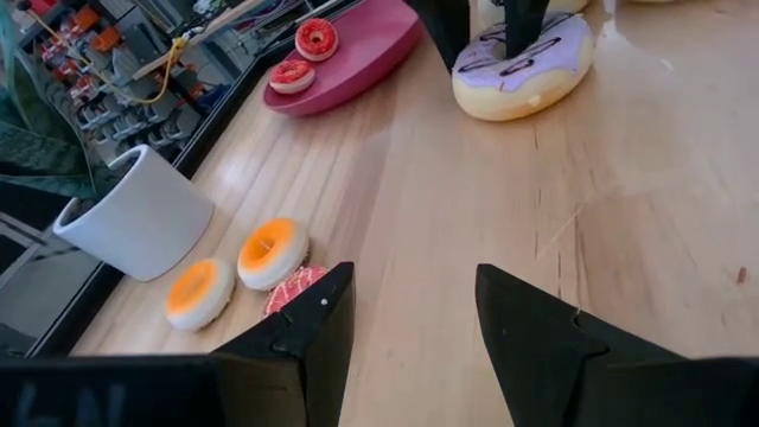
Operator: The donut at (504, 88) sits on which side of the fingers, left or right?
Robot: Right
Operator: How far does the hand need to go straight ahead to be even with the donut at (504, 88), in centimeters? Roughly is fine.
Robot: 12 cm
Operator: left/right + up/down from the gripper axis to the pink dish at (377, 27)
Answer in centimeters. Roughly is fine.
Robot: 2 cm to the left, 11 cm up
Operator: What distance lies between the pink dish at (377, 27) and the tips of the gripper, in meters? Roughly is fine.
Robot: 0.38 m
